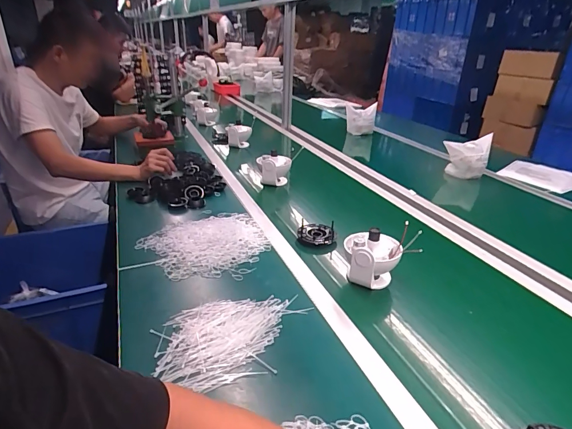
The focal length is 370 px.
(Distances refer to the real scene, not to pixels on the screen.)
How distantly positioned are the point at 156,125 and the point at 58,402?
1412 mm

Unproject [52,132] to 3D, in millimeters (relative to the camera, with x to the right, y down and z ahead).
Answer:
(-728, -256, 1159)

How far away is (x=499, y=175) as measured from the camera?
4.347ft

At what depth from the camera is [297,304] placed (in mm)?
693

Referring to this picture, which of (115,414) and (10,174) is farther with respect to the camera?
(10,174)

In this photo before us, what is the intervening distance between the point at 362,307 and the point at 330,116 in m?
1.900

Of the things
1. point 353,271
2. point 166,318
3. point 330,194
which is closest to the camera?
point 166,318

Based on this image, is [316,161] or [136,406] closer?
[136,406]

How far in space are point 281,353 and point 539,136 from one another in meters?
2.512

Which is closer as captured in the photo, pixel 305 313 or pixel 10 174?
pixel 305 313

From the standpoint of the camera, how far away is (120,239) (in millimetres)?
880

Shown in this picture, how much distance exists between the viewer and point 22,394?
0.779ft

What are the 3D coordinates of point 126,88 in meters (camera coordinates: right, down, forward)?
(-0.950, -0.746, 2.205)

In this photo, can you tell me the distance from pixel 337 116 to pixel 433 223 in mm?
1537

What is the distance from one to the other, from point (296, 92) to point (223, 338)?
250.4cm

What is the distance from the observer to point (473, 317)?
2.284 feet

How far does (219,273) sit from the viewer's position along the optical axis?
78.3cm

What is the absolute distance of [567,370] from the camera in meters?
0.635

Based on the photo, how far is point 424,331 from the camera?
27.89 inches

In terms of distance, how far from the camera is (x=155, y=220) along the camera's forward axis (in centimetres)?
97.8

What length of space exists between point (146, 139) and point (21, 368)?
133.1 cm

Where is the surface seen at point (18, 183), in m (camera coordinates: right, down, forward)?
(-0.929, -0.106, 1.286)

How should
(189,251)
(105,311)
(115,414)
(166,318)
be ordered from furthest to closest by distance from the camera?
(105,311)
(189,251)
(166,318)
(115,414)
